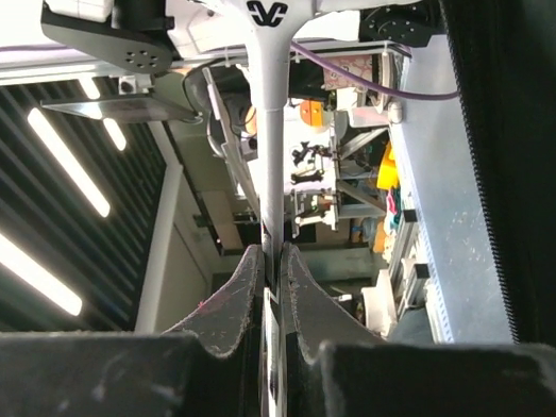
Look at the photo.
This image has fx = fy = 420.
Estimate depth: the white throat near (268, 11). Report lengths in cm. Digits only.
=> 10
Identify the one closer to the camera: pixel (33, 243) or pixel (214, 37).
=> pixel (214, 37)
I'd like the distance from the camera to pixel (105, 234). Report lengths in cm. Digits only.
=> 389
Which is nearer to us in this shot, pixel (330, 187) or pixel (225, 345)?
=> pixel (225, 345)
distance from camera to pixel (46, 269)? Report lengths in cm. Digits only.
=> 302
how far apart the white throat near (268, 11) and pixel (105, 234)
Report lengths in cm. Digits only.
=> 412
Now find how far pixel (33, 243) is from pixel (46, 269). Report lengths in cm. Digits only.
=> 22
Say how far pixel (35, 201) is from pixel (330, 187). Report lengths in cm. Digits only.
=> 221
